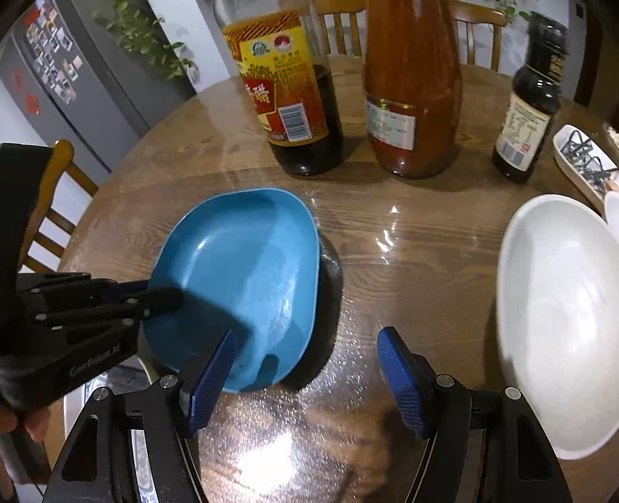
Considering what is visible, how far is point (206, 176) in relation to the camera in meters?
0.253

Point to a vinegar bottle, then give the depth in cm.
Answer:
(286,94), 14.3 cm

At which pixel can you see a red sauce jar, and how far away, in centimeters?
[413,81], 11.8 centimeters

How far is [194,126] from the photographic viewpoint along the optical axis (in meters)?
0.339

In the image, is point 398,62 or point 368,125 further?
point 368,125

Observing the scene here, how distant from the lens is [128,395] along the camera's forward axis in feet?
0.207

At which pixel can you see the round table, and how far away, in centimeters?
(391, 238), 16.8 centimeters

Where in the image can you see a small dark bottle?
(531, 102)

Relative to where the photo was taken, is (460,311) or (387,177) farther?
(387,177)

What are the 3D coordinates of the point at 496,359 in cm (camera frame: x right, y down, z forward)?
(11.3, 6.3, 11.2)

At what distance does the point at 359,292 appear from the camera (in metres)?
0.154

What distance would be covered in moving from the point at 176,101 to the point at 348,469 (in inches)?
57.27

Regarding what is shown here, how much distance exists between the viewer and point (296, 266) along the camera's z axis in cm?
15.6

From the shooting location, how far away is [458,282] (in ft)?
0.467

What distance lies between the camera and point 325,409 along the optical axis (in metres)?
0.122

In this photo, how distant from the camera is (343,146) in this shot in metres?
0.228

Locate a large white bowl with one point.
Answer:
(564, 324)

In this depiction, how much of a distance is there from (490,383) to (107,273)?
14.17 inches

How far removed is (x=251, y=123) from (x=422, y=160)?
22.2 centimetres

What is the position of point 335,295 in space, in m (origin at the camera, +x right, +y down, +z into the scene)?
(0.016, 0.028, 0.156)

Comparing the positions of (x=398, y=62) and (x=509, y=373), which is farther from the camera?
(x=398, y=62)

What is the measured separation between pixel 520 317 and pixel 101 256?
1.353 ft
